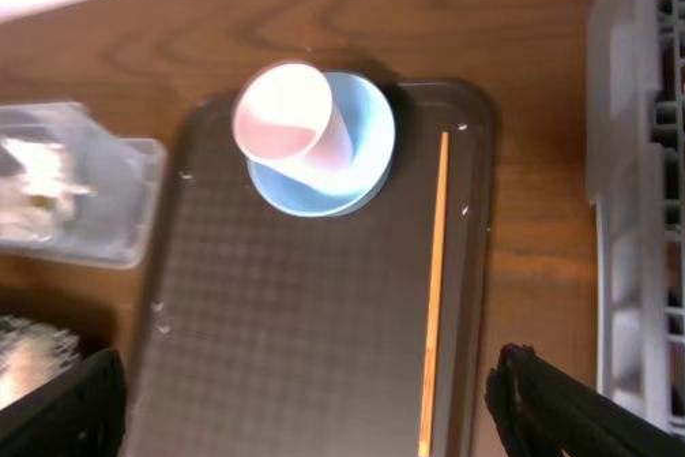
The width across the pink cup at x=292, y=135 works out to 8.9cm.
